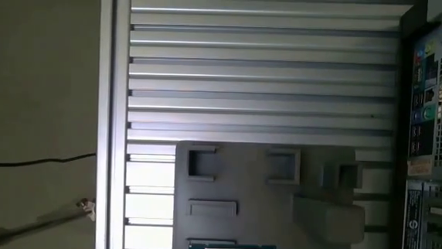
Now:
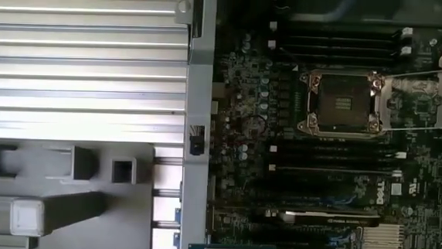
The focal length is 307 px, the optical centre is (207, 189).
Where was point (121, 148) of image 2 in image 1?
[325, 152]
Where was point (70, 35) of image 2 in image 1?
[272, 38]
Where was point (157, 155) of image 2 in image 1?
[357, 158]
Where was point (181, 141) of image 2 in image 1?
[383, 145]
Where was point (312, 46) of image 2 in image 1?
out of view
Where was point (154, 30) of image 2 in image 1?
[358, 34]
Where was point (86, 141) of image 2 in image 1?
[288, 144]
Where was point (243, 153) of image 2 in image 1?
out of view
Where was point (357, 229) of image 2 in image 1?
out of view
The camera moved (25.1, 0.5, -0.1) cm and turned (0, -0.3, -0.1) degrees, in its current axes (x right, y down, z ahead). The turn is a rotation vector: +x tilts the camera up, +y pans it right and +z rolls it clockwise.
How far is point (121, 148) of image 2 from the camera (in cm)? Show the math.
Match in image 1: (325, 152)
Lens distortion: small
With the camera's turn undone = (325, 152) rotated by (0, 0.3, 0.1) degrees = (327, 152)
Parallax in x = 327 − 121 = 206 px
Pixels from centre = 327 − 207 = 120 px
Depth = (focal length × move right − pixels from centre × move ahead) ÷ parallax = (307 × 25.1 − 120 × (-0.1)) ÷ 206 = (7705.7 − (-12)) ÷ 206 = 7717.7 ÷ 206 = 37.5 cm
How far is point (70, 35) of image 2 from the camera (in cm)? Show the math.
Match in image 1: (272, 38)
Lens distortion: small
With the camera's turn undone = (272, 38) rotated by (0, 0.3, 0.1) degrees = (274, 38)
Parallax in x = 274 − 70 = 204 px
Pixels from centre = 274 − 207 = 67 px
Depth = (focal length × move right − pixels from centre × move ahead) ÷ parallax = (307 × 25.1 − 67 × (-0.1)) ÷ 204 = (7705.7 − (-6.7)) ÷ 204 = 7712.4 ÷ 204 = 37.8 cm
